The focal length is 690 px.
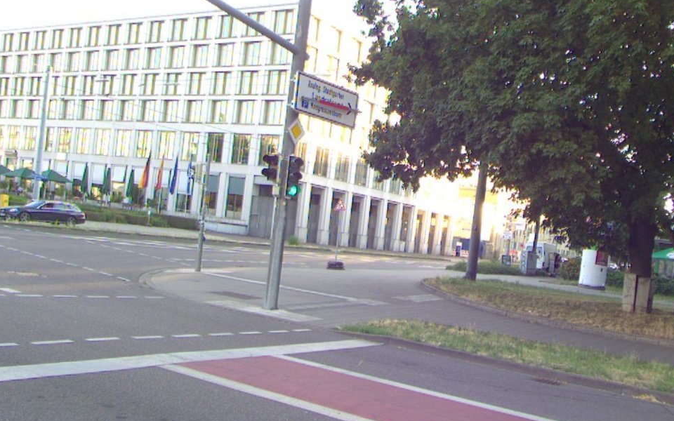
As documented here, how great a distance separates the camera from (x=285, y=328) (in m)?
12.5

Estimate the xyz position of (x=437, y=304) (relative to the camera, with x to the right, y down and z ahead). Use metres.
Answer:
(2.75, 2.47, 18.67)

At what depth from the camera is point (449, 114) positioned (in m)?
16.3

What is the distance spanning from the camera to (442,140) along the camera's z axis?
17.2m

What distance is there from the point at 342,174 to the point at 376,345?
66467 mm

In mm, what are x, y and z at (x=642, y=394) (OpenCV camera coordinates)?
(4320, 2502, 9350)

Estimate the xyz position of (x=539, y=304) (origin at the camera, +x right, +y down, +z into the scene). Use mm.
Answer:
(5911, 2630, 19699)

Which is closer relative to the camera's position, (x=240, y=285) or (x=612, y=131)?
(x=612, y=131)

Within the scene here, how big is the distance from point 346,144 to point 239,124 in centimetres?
1201

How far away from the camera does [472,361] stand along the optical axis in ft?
35.9

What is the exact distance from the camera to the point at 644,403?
8.81 m

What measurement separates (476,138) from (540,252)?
39.4m

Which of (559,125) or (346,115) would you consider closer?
(559,125)

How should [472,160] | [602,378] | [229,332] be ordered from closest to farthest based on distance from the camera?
[602,378]
[229,332]
[472,160]

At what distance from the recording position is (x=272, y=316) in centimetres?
1383

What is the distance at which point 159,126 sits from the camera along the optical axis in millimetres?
80791

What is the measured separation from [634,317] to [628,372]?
7.50 meters

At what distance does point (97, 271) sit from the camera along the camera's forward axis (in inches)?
728

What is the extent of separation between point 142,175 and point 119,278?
183 ft

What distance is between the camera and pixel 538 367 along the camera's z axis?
10.4 meters

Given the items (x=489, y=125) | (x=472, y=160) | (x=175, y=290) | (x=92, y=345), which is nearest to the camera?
(x=92, y=345)

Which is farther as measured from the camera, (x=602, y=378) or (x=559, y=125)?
(x=559, y=125)

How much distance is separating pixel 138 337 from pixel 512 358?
226 inches
